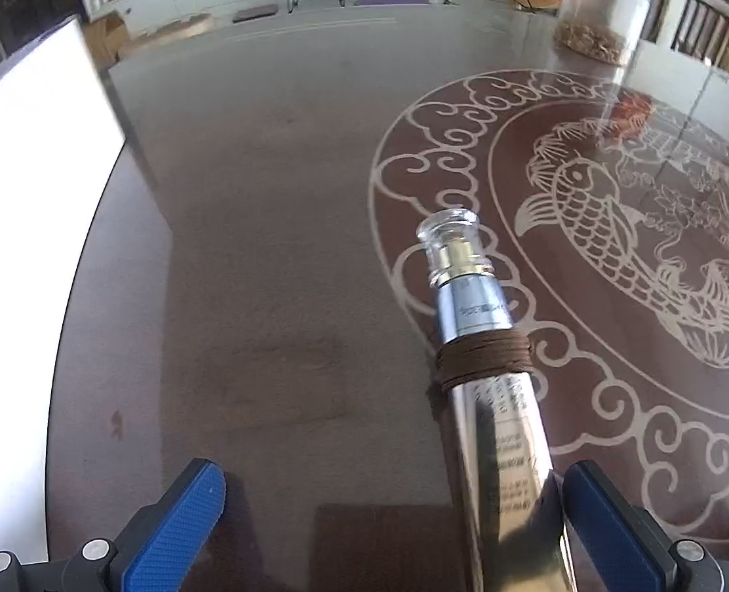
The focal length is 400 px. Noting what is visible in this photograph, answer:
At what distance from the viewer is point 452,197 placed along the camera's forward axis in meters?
0.177

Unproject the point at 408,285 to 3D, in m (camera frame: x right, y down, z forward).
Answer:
(0.016, -0.004, 0.150)

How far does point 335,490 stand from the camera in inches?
4.33

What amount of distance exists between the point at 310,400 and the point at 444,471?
0.048 m

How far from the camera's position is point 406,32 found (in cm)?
31.1

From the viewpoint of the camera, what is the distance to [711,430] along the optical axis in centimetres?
10.8

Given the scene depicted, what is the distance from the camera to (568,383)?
125 mm

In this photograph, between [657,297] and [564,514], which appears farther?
[657,297]

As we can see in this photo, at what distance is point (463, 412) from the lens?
0.105m

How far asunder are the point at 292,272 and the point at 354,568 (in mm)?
108

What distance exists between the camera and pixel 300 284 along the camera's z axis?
153 mm

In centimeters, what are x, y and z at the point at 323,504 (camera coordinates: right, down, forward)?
(-1.3, 6.1, 10.8)

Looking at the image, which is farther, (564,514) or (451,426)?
(451,426)

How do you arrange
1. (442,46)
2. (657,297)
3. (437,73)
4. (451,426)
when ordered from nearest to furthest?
(451,426) → (657,297) → (437,73) → (442,46)

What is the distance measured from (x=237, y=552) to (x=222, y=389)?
55 mm

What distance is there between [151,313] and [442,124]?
7.02 inches

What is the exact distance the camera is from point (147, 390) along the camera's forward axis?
0.131 metres

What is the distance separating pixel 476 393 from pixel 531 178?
5.08 inches

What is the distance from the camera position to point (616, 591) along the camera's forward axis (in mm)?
57

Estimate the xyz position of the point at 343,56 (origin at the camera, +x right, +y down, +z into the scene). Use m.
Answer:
(-0.019, -0.190, 0.278)

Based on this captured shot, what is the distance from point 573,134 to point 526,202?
85mm

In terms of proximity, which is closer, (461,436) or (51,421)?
(461,436)

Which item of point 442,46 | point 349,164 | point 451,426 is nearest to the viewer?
point 451,426
